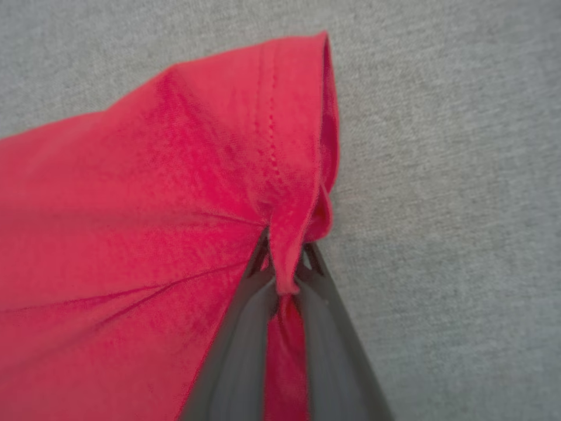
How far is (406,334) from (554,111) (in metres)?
0.086

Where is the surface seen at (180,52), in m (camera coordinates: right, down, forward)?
(-0.038, -0.060, 0.107)

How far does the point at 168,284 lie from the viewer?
0.104 metres

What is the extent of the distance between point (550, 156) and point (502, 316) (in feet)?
0.174

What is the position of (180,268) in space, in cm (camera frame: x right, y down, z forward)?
(-3.6, 2.1, 10.3)

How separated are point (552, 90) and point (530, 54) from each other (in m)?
0.014

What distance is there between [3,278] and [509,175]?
190 mm

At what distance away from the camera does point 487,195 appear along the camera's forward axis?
0.092 m

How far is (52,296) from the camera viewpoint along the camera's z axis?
0.355 ft

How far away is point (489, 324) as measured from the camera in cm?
9.4

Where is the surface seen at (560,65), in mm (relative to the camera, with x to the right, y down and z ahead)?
(90, -47, 90)

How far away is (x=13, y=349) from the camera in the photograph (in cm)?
11.1

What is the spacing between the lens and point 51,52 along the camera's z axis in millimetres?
116

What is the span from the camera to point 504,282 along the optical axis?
0.093 meters

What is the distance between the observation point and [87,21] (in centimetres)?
11.5

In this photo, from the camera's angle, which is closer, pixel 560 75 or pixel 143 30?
pixel 560 75

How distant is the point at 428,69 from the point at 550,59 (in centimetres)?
3.8

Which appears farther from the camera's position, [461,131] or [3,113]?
[3,113]

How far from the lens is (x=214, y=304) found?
0.101 m

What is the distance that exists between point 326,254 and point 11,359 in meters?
0.136
